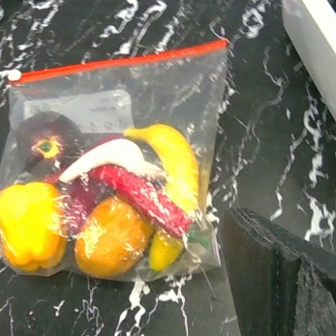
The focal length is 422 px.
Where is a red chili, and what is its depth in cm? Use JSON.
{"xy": [145, 196], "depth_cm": 37.2}
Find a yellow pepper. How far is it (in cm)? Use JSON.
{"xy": [27, 221], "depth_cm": 39.2}
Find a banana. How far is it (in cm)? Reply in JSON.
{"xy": [179, 157], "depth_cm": 41.3}
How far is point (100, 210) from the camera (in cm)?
38.5
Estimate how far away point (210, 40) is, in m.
0.507
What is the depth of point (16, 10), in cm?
64.1
